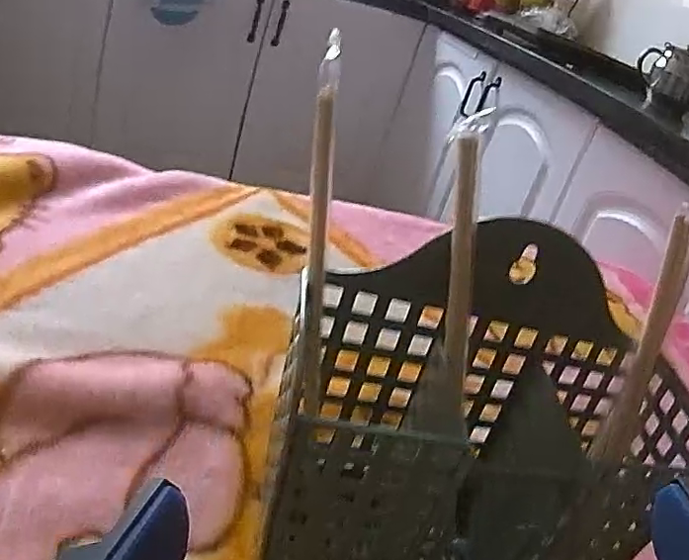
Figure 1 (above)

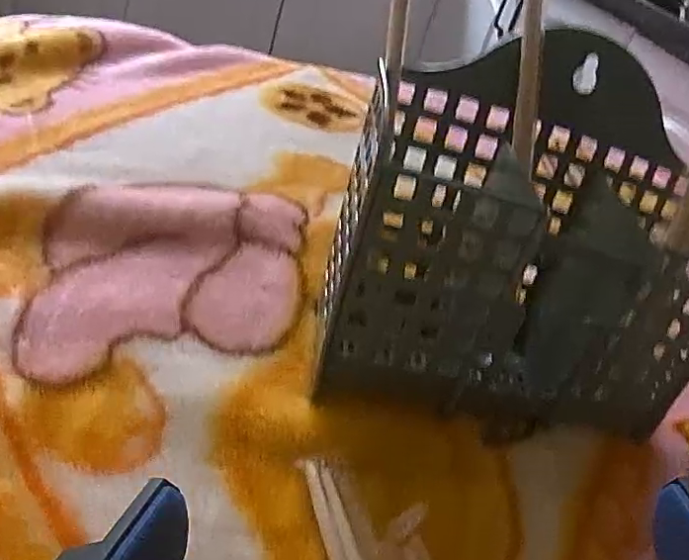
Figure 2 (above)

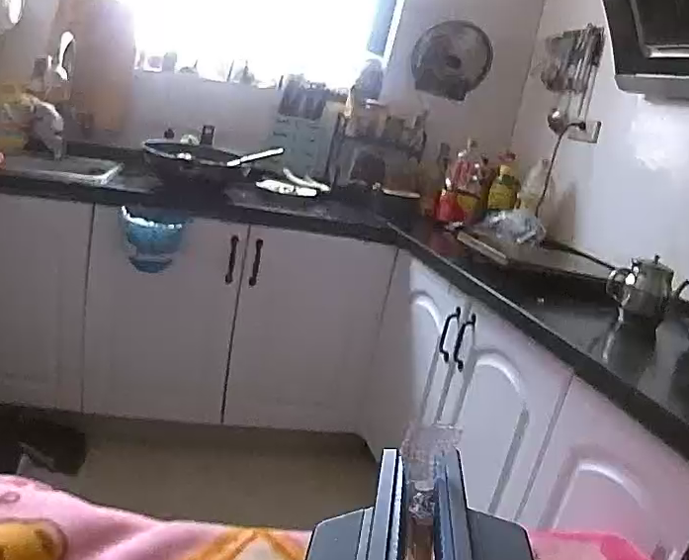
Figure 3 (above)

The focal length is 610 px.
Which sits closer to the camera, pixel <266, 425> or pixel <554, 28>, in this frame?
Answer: pixel <266, 425>
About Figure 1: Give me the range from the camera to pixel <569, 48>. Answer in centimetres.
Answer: 115.6 centimeters
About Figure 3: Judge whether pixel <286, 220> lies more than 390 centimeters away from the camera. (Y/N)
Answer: N
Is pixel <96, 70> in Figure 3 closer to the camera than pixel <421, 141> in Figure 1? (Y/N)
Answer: N
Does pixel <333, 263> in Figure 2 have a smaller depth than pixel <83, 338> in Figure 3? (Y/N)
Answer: Y
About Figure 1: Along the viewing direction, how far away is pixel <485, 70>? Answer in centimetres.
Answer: 123.1 centimeters
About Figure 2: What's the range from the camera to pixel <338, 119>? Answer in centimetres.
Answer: 48.5 centimeters
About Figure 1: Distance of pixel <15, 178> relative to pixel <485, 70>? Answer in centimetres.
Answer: 103.0 centimeters
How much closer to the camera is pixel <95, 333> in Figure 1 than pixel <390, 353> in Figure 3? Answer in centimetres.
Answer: 129.5 centimeters
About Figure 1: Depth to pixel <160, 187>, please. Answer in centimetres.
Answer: 52.7 centimeters
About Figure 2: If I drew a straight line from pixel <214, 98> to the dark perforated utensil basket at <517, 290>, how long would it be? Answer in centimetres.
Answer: 32.6 centimeters
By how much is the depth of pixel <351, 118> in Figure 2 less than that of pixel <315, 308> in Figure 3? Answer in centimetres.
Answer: 116.7 centimeters
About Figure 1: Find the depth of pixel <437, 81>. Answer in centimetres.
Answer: 145.4 centimeters
